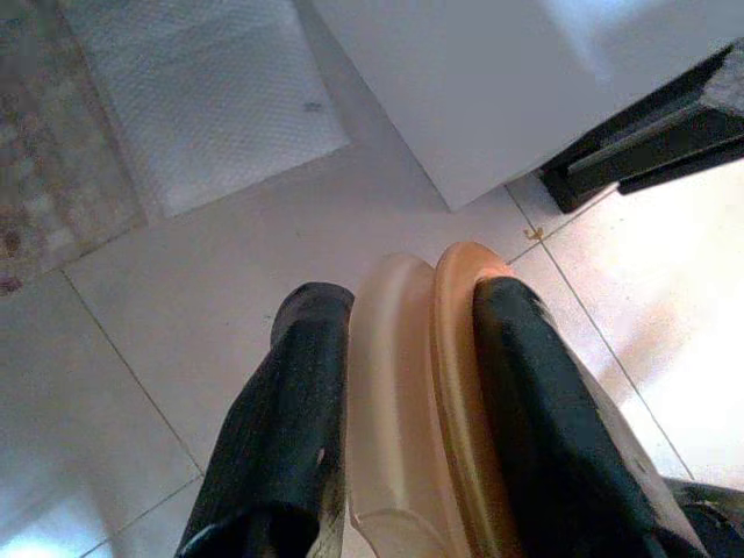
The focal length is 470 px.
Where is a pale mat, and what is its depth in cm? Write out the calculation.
Location: (198, 93)
Opposite edges: (107, 114), (303, 34)
Apparent size = sqrt((303 - 107)^2 + (114 - 34)^2) = 212 px
Real size: about 29.3 cm
Depth = focal length * real size / apparent size = 470 * 29.3 / 212 = 65.0 cm
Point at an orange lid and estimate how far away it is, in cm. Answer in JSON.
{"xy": [459, 383], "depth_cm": 7.2}
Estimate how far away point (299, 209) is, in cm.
66.4
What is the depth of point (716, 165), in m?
0.506
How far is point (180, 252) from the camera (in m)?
0.642
